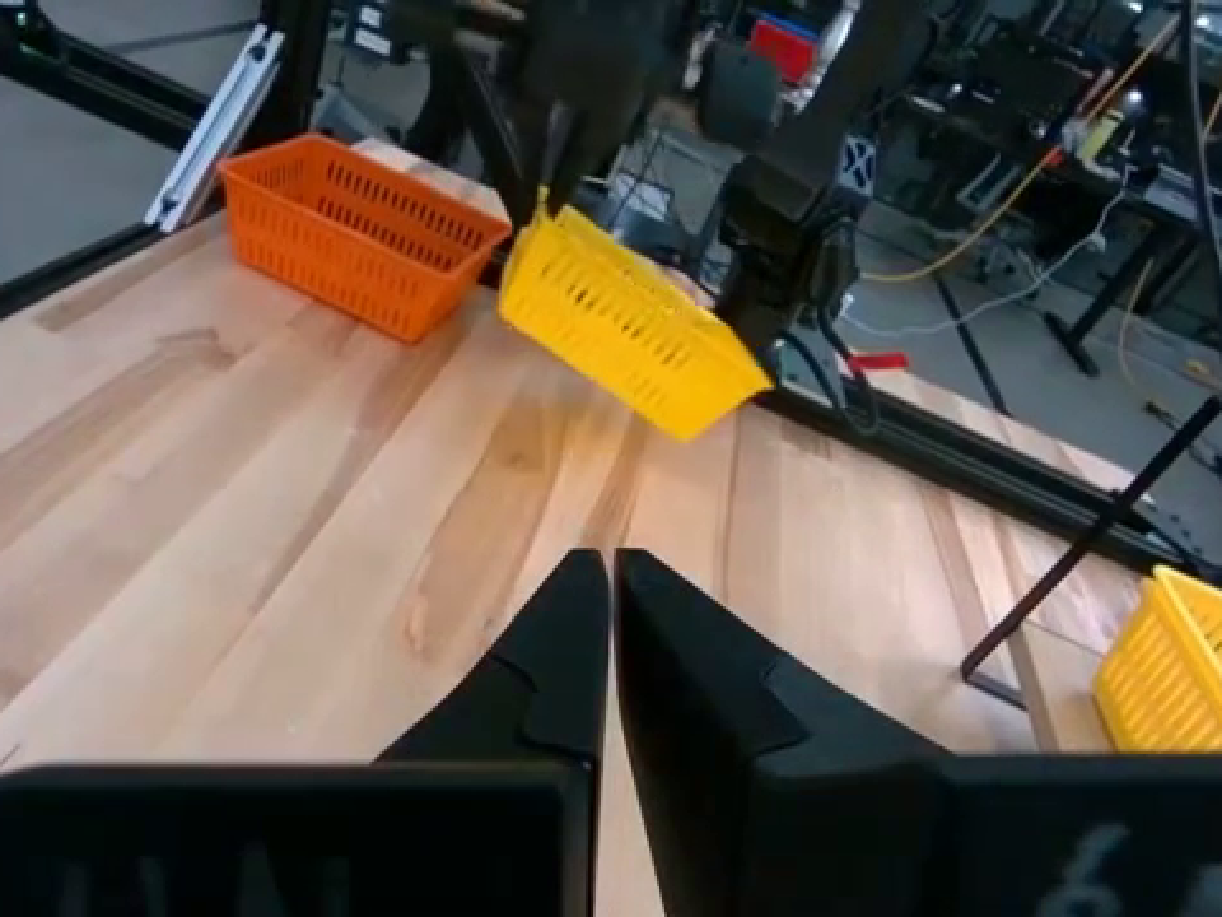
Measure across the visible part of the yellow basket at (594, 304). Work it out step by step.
Actual size: about 14.6 cm
Edges: (515, 247), (737, 405)
Size in the image = sqrt((737 - 515)^2 + (405 - 247)^2) = 272 px
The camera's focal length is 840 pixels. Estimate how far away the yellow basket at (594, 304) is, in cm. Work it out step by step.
Distance = focal length * actual size / size in the image = 840 * 14.6 / 272 = 45.1 cm
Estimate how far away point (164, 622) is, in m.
0.29
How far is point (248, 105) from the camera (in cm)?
51.6
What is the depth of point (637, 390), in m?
0.46
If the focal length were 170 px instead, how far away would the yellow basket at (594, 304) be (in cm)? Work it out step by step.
Distance = focal length * actual size / size in the image = 170 * 14.6 / 272 = 9.1 cm
